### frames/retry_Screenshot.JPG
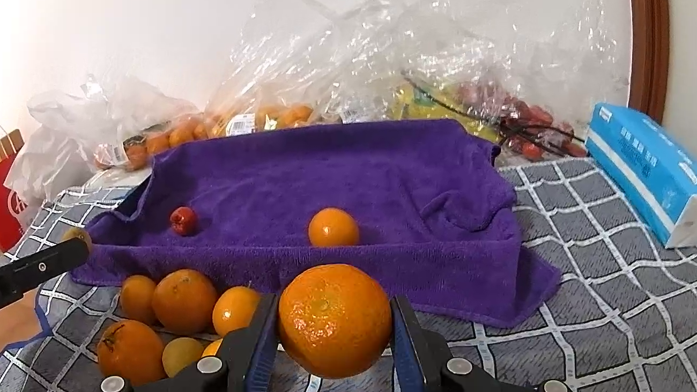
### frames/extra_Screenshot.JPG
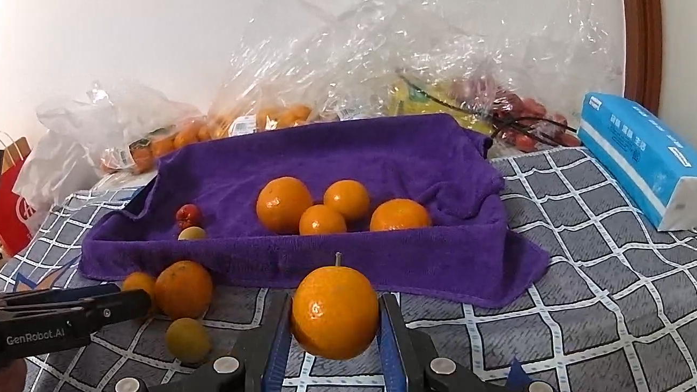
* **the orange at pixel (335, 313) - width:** 2.9cm
